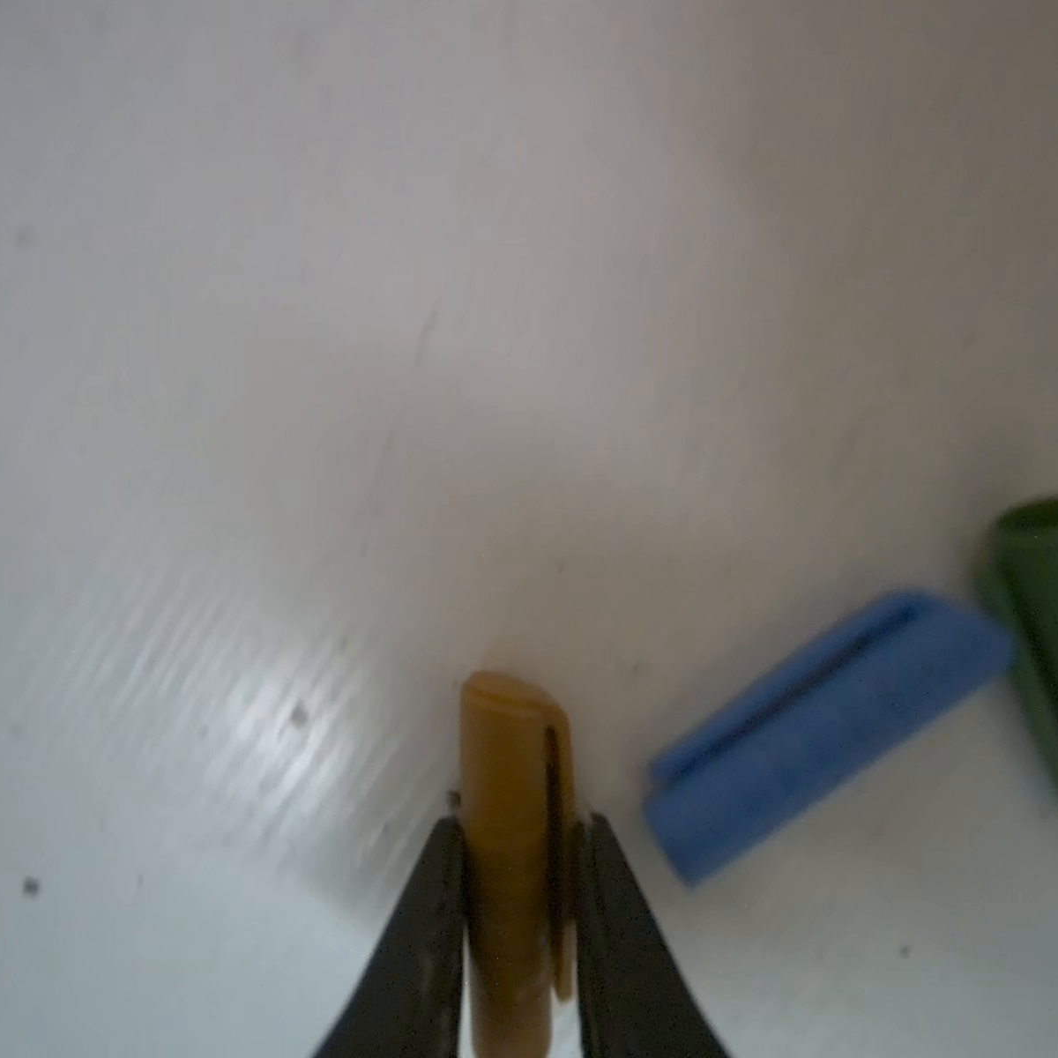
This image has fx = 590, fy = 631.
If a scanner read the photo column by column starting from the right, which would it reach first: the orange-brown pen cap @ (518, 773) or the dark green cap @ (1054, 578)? the dark green cap
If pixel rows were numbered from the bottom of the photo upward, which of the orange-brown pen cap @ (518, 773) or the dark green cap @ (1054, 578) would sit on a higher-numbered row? the dark green cap
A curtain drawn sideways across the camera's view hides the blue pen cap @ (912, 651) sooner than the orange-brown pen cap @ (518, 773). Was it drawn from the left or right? right
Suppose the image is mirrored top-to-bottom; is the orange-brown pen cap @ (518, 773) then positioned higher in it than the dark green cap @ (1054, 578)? yes
